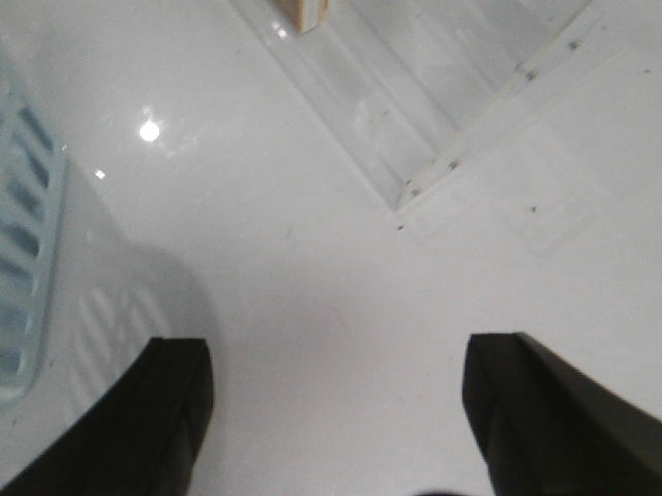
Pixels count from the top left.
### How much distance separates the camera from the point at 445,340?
30.4 cm

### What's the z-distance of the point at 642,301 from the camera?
32.0 cm

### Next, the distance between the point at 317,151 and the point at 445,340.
14.5 cm

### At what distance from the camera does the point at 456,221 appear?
32.9 cm

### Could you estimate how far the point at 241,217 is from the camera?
32.0 cm

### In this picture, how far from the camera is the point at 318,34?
36.6 cm

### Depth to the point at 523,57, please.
37.1 cm

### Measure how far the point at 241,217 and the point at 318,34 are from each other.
14.8 cm

